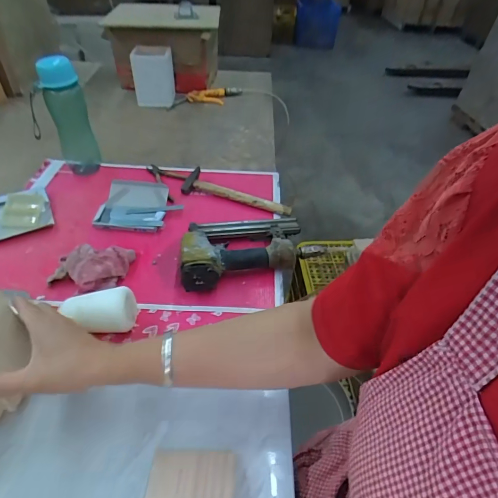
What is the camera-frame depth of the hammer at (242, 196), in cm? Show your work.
Edge pixels: (184, 182), (291, 208)
Real span across the line of sight ≈ 24.2 cm
Span in pixels = sqrt((291 - 184)^2 + (208 - 182)^2) = 110 px
Focal length ≈ 360 px
Distance = focal length * real span / span in pixels = 360 * 24.2 / 110 = 79.2 cm
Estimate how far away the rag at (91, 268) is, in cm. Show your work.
Edge pixels: (47, 283), (135, 252)
Real span across the line of sight ≈ 15.4 cm
Span in pixels = sqrt((135 - 47)^2 + (283 - 252)^2) = 93 px
Distance = focal length * real span / span in pixels = 360 * 15.4 / 93 = 59.6 cm
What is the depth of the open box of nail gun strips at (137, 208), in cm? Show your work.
Edge pixels: (104, 203), (182, 208)
Real span across the line of sight ≈ 16.0 cm
Span in pixels = sqrt((182 - 104)^2 + (208 - 203)^2) = 78 px
Distance = focal length * real span / span in pixels = 360 * 16.0 / 78 = 73.8 cm
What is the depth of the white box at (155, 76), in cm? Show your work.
Edge pixels: (149, 46), (156, 107)
Real span across the line of sight ≈ 19.3 cm
Span in pixels = sqrt((156 - 149)^2 + (107 - 46)^2) = 61 px
Distance = focal length * real span / span in pixels = 360 * 19.3 / 61 = 113.9 cm
